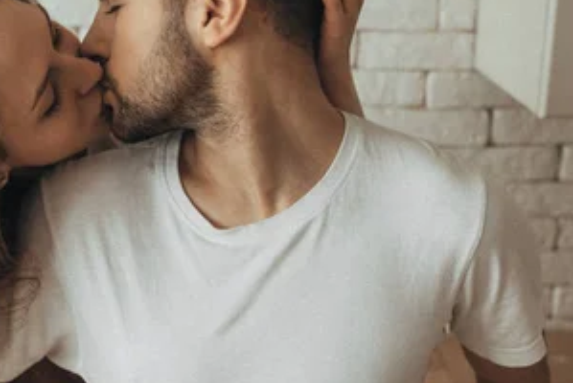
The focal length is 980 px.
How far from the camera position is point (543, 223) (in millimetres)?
1593

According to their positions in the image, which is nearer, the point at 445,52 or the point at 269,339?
the point at 269,339

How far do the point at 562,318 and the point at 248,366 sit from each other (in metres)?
0.87

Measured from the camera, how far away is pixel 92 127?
95 cm

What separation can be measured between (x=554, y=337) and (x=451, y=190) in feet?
2.53

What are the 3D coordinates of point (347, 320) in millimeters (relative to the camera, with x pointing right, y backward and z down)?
(57, -936, 122)

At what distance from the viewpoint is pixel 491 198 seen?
3.19 ft

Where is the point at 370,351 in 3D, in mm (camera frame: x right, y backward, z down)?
(79, -942, 151)

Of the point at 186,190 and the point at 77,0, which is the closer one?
the point at 186,190

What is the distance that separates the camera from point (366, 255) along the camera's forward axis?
94 cm

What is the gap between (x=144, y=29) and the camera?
0.89 meters

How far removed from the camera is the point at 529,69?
1280 millimetres

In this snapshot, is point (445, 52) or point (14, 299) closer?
point (14, 299)

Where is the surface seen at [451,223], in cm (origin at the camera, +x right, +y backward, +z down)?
(16, -95, 3)

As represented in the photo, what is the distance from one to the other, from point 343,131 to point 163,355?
0.93 ft

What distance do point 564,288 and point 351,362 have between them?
31.3 inches

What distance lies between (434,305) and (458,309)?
0.18 feet

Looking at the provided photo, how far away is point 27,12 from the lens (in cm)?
90

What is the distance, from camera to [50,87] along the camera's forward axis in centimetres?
91

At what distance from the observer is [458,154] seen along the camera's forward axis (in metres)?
1.54

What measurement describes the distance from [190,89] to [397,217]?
23cm
